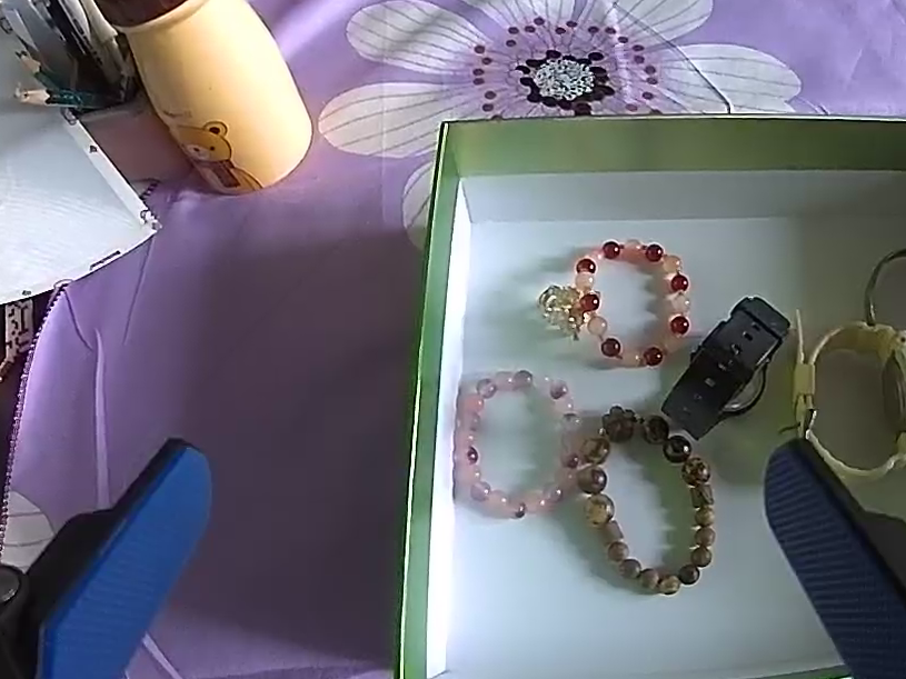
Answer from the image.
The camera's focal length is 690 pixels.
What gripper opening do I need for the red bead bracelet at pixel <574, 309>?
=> ~58 mm
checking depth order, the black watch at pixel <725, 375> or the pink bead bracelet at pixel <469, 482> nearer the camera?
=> The black watch
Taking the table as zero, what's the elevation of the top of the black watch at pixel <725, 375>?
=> ~65 mm
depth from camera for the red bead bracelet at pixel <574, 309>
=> ~279 mm
